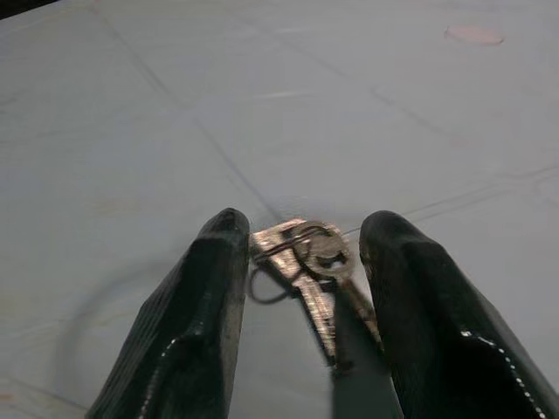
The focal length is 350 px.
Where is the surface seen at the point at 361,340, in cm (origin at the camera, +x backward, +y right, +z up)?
(-10.3, 2.4, -3.9)

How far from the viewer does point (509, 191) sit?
16.1 cm

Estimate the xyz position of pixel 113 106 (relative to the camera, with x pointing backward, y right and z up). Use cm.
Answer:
(-20.4, -9.6, 5.7)

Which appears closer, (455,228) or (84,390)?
(84,390)

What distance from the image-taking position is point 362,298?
0.359 ft

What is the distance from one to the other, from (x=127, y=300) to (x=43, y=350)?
2.5cm

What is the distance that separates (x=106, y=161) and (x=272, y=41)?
0.188 metres

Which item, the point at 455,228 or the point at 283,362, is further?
the point at 455,228

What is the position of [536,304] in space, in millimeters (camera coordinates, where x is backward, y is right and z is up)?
(-116, 84, -32)

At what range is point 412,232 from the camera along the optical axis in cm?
8.5

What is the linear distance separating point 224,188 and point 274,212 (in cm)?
2.7

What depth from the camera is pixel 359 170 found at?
0.551 feet

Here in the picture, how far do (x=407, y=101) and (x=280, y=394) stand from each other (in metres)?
0.191

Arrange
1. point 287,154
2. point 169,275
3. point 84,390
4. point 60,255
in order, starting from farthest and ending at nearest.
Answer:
1. point 287,154
2. point 60,255
3. point 84,390
4. point 169,275

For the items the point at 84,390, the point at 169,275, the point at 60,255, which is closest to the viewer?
the point at 169,275

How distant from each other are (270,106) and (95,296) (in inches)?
5.63

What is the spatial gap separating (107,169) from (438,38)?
302 millimetres

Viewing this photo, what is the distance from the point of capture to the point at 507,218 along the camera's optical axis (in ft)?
0.484

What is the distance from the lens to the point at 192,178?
0.159 metres

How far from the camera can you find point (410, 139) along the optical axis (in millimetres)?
191

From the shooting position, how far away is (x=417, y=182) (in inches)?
6.41

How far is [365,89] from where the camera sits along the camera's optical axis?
235mm
